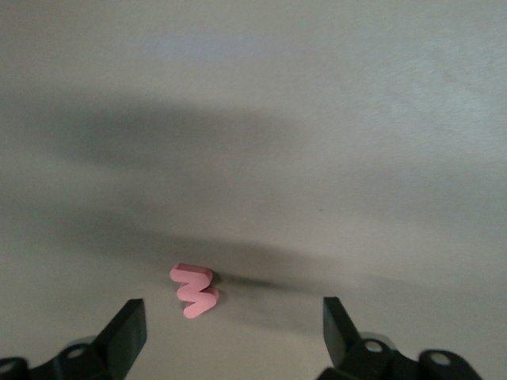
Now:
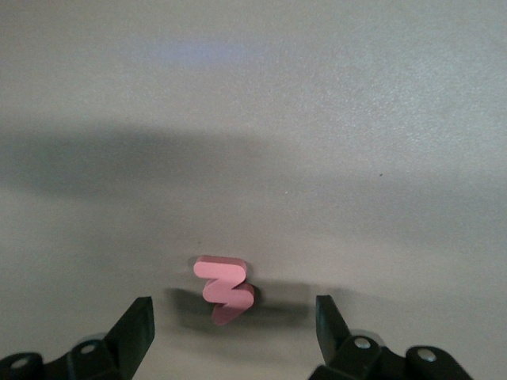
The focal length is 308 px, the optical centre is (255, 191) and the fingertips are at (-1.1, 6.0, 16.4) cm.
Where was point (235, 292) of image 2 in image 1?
[202, 294]
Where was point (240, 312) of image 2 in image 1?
[206, 309]
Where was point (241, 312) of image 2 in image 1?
[207, 309]
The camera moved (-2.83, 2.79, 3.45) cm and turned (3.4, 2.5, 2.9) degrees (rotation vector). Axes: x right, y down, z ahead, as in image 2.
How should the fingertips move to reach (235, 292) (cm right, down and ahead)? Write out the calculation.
Same point in image 1: (202, 294)
Lens distortion: small
With the camera's turn undone = (202, 294) rotated by (-3.4, -2.5, -2.9) degrees = (193, 319)
Disparity in x = 193 − 235 = -42 px
Pixels from centre = 193 − 255 = -62 px
Depth = (focal length × move right − pixels from centre × move ahead) / disparity = (308 × (-2.83) − (-62) × 3.45) / (-42) = (-871.64 − (-213.9)) / (-42) = -657.74 / (-42) = 15.7 cm
Right of the camera = (x − centre x) × depth / focal length = (235 − 255) × 15.7 / 308 = -1.0 cm
Down from the camera = (y − centre y) × depth / focal length = (292 − 191) × 15.7 / 308 = 5.1 cm
From the fingertips = (right, down, depth) − fingertips = (-1.0, 5.1, 15.7) − (-1.1, 6.0, 16.4) = (0.1, -0.9, -0.7) cm
Would the fingertips close on that exact spot? yes
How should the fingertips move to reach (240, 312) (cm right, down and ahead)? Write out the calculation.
Same point in image 1: (206, 309)
Lens distortion: small
With the camera's turn undone = (206, 309) rotated by (-3.4, -2.5, -2.9) degrees = (197, 334)
Disparity in x = 197 − 240 = -43 px
Pixels from centre = 197 − 255 = -58 px
Depth = (focal length × move right − pixels from centre × move ahead) / disparity = (308 × (-2.83) − (-58) × 3.45) / (-43) = (-871.64 − (-200.1)) / (-43) = -671.54 / (-43) = 15.6 cm
Right of the camera = (x − centre x) × depth / focal length = (240 − 255) × 15.6 / 308 = -0.8 cm
Down from the camera = (y − centre y) × depth / focal length = (312 − 191) × 15.6 / 308 = 6.1 cm
From the fingertips = (right, down, depth) − fingertips = (-0.8, 6.1, 15.6) − (-1.1, 6.0, 16.4) = (0.3, 0.1, -0.8) cm
Would the fingertips close on that exact spot? yes
